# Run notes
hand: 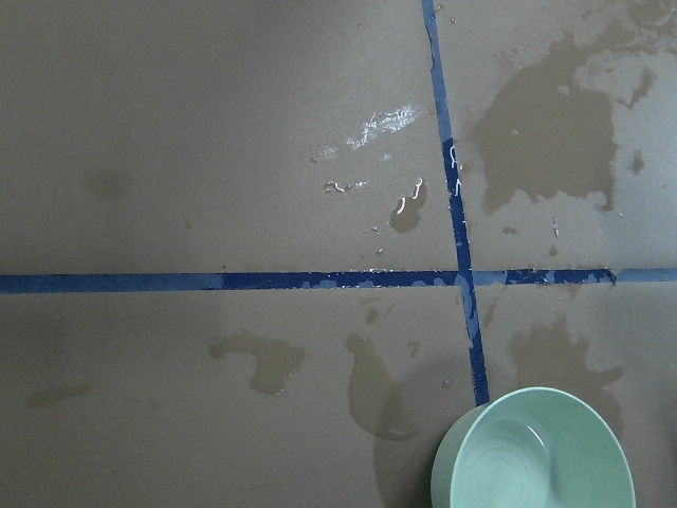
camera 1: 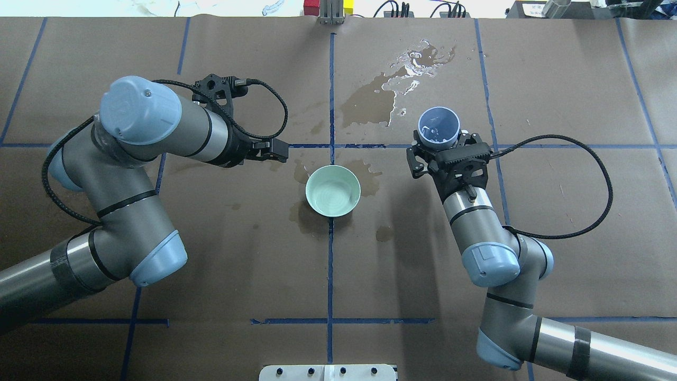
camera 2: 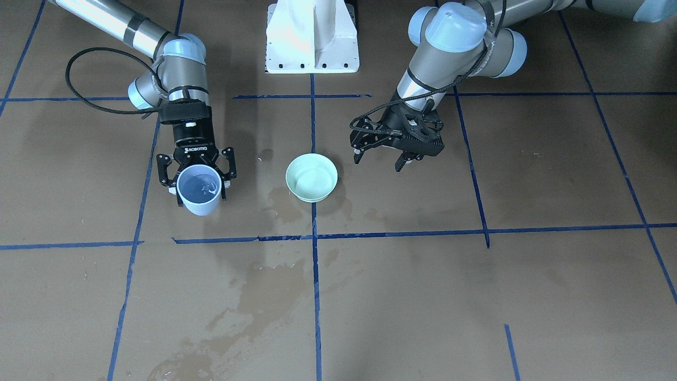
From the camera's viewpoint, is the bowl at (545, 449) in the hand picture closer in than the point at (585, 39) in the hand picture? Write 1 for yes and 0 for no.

1

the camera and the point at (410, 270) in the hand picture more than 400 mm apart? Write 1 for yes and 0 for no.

0

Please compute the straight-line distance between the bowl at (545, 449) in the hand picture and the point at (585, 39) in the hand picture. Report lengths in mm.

333 mm

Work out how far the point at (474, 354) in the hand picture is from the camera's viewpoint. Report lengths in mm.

318 mm

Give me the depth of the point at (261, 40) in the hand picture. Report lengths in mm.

324 mm

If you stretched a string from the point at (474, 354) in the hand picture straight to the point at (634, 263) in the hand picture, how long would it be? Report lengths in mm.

159 mm

